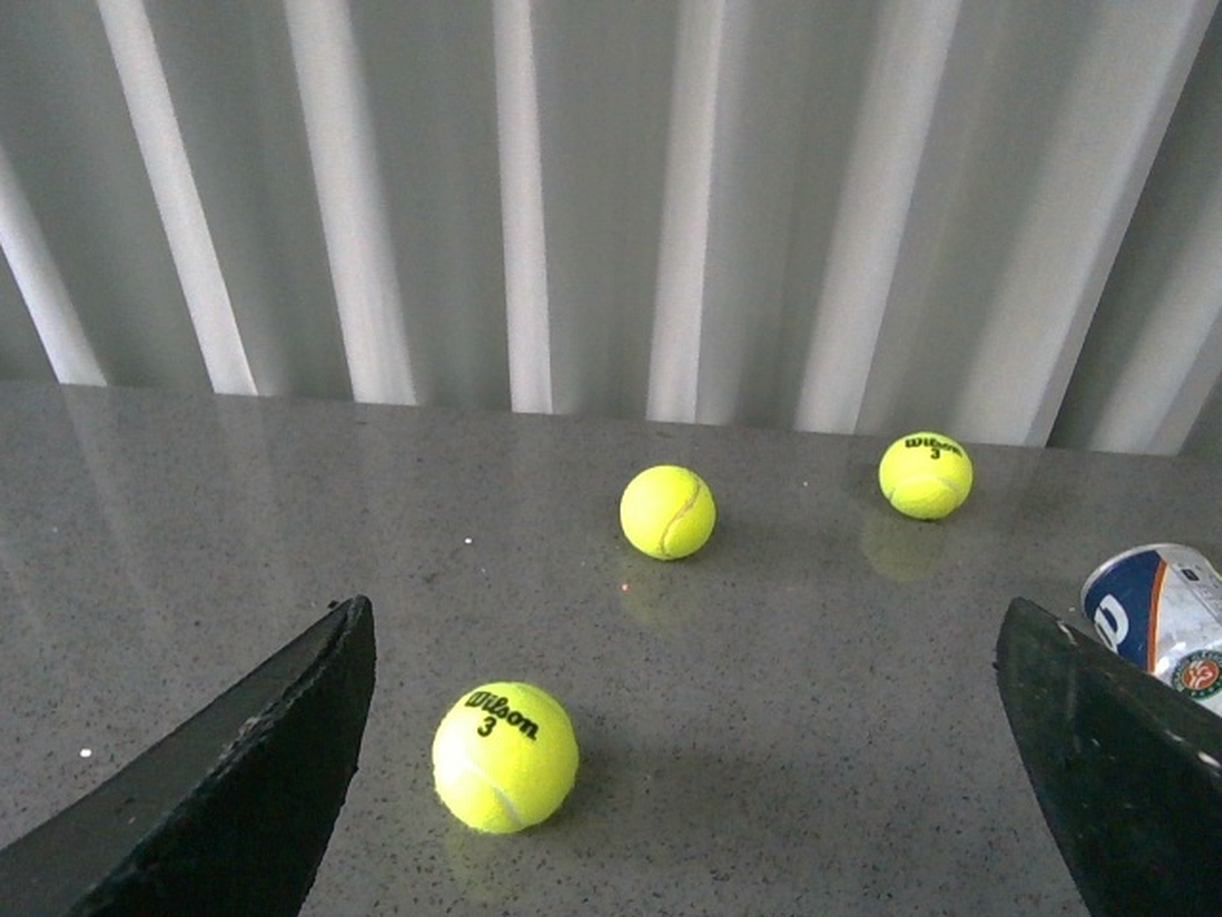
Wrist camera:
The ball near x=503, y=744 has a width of 6.7 cm.
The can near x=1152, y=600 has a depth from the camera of 40.5 cm.
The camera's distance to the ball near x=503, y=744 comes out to 33.8 cm.
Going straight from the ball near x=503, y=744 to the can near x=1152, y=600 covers 34.9 cm.
